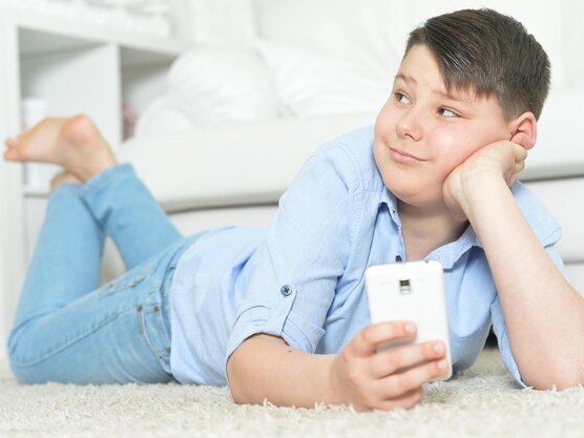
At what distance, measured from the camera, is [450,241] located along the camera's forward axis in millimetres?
1013

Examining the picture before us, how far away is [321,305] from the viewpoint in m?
0.92

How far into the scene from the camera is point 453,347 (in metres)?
1.00

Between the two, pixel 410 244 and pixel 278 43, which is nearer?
pixel 410 244

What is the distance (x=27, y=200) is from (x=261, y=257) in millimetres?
1181

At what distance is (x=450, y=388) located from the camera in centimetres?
98

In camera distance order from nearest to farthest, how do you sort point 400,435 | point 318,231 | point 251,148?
point 400,435
point 318,231
point 251,148

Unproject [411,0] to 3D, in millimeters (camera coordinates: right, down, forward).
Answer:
(276, -505, 2138)

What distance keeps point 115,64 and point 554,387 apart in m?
1.57

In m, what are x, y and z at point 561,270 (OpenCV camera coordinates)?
(0.28, 0.05, 0.97)

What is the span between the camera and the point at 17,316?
1.36 m

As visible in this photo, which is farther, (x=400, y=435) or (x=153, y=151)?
(x=153, y=151)

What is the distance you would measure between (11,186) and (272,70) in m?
0.61

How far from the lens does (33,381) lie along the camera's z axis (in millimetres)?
1318

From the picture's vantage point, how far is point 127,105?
2491mm

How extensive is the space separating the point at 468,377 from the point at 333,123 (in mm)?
549

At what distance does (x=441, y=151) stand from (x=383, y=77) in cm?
122

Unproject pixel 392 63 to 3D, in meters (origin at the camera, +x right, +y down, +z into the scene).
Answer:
(0.23, -0.36, 2.13)

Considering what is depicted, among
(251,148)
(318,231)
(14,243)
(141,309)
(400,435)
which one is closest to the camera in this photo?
(400,435)

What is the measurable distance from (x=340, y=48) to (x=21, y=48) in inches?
29.8

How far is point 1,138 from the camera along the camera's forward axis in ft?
6.24

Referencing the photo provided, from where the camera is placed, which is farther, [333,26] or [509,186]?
[333,26]

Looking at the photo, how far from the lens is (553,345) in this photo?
88 cm
